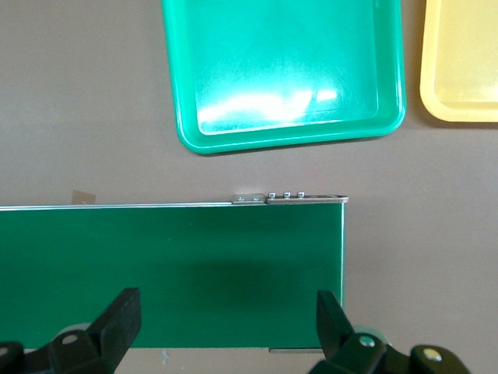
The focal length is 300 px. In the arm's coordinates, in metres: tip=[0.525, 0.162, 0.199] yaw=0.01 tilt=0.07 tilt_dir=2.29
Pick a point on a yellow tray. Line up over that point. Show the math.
Yellow tray: at (462, 62)
Where the gripper would land: (244, 239)
Error right in the picture ≈ 0.247 m
Error up in the picture ≈ 0.186 m
Picture right, in the arm's axes = (cos(yaw), sin(yaw)) = (cos(0.01), sin(0.01)) = (1.000, 0.010)
Picture up, in the arm's axes = (-sin(yaw), cos(yaw)) = (-0.010, 1.000)
Move = error right · picture right + error up · picture up = 0.247 · (1.000, 0.010) + 0.186 · (-0.010, 1.000) = (0.245, 0.188) m
Goal = tip + move = (0.525, 0.162) + (0.245, 0.188) = (0.770, 0.350) m
Length of the move = √(0.245² + 0.188²) = 0.309 m
Lined up before the move (within 0.02 m)? 0.309 ≥ 0.02, so no
